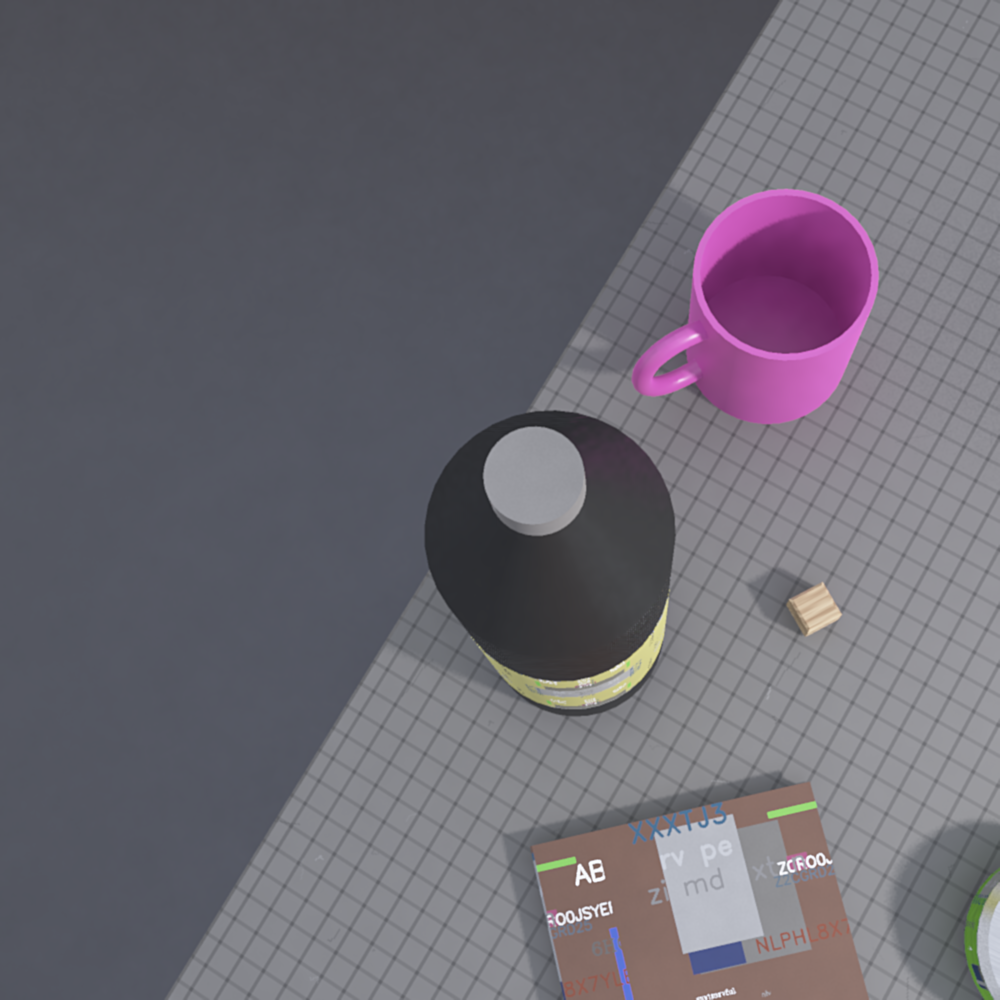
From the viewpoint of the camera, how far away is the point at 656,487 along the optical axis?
50.4cm

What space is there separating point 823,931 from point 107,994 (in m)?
1.080

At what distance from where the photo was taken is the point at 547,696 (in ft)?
2.104

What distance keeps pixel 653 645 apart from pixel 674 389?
163 millimetres

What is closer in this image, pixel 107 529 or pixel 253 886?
pixel 253 886

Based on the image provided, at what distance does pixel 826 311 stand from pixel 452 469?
323 mm

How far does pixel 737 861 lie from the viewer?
693 millimetres

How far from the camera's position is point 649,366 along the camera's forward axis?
26.96 inches

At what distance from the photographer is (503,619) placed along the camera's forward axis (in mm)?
492

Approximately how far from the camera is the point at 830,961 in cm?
67.9

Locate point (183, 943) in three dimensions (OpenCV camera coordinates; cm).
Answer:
(-33.5, 46.9, 155.1)

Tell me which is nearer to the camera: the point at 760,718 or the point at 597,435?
the point at 597,435

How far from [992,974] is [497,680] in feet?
0.866

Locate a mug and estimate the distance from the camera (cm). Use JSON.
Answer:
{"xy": [771, 302], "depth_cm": 76.4}

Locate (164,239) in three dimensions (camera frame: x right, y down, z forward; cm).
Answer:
(-39.8, -30.9, 174.2)

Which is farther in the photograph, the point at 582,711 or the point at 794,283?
the point at 794,283

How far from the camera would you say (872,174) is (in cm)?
77.9

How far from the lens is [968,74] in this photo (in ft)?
2.584
